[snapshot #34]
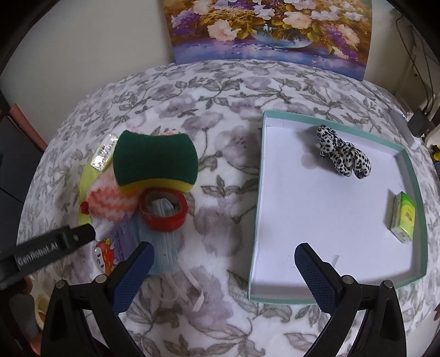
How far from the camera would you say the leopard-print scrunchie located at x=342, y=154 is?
approximately 0.157 m

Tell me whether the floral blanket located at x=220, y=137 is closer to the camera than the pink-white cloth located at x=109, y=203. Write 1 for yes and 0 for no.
0

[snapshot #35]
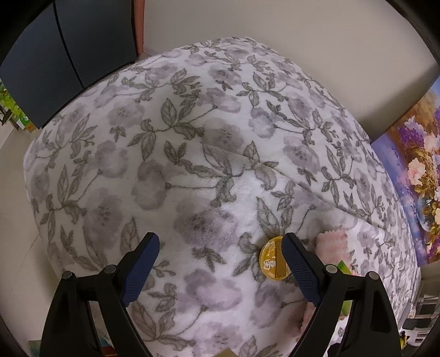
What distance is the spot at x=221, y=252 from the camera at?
approximately 0.181 m

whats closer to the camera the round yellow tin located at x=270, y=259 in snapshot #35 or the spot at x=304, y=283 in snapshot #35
the spot at x=304, y=283 in snapshot #35

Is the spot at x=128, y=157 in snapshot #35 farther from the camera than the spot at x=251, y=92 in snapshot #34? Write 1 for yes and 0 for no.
0

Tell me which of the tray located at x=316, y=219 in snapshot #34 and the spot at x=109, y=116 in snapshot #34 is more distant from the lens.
the spot at x=109, y=116 in snapshot #34

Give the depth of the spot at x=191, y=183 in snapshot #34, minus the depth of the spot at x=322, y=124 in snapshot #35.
-0.098 m

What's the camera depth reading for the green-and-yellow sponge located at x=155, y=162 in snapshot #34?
approximately 0.167 m

